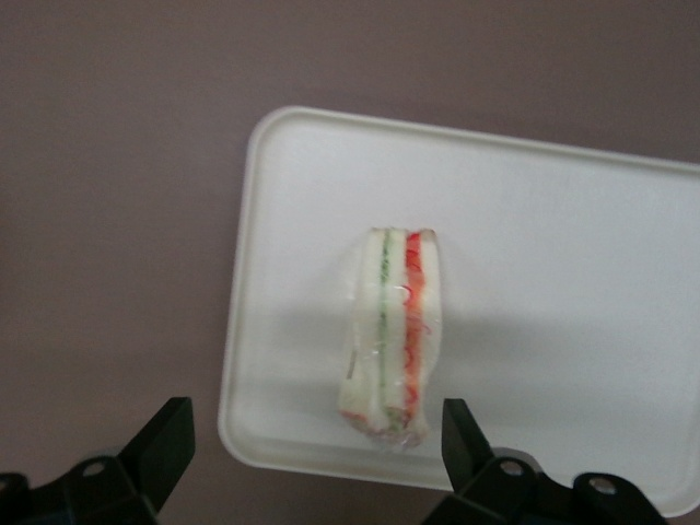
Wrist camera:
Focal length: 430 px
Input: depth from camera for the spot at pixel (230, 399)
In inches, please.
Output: Somewhere near 12.6in.
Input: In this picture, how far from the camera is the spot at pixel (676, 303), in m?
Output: The depth is 0.317m.
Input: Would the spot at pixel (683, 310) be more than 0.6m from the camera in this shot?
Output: no
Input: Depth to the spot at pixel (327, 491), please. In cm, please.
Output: 33.0cm.
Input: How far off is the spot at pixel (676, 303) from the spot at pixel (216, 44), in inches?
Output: I get 15.3in.
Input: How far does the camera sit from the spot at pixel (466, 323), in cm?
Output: Around 31.8cm.
